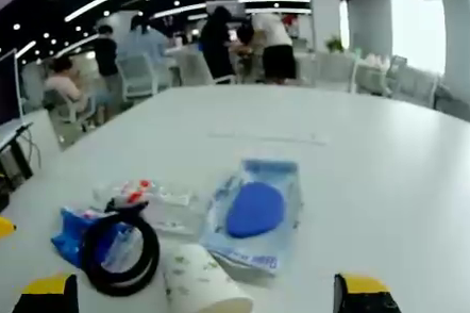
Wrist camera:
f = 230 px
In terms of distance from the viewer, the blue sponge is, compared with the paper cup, farther.
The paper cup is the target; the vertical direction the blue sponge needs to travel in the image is down.
